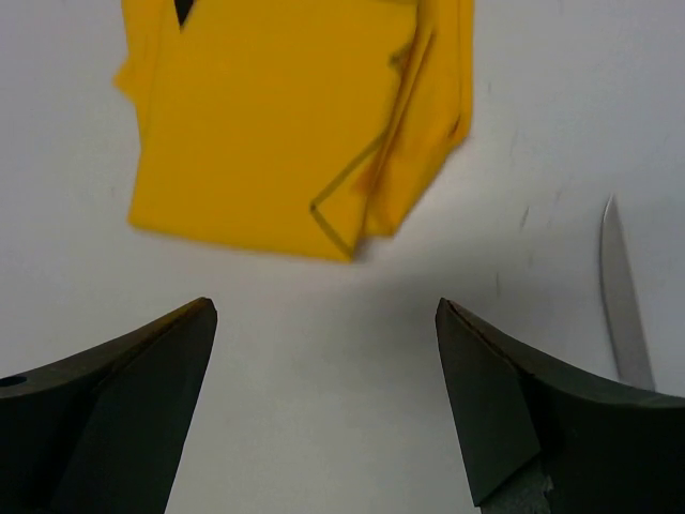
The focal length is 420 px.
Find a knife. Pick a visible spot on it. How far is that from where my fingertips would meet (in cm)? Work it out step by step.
Where the fingertips would meet: at (325, 310), depth ≈ 14.9 cm
Knife: at (622, 310), depth ≈ 24.8 cm
Forward = object depth - fingertip depth = 24.8 - 14.9 = 9.9 cm
Right of the fingertips ≈ 17.4 cm
Down from the fingertips ≈ 1.1 cm
Total distance = √(forward² + right² + down²) = √(9.9² + 17.4² + 1.1²) = 20.0 cm
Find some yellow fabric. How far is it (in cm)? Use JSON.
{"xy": [301, 120], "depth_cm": 24.1}
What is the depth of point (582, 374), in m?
0.085
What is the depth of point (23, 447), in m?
0.061
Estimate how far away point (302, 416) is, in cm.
29.7
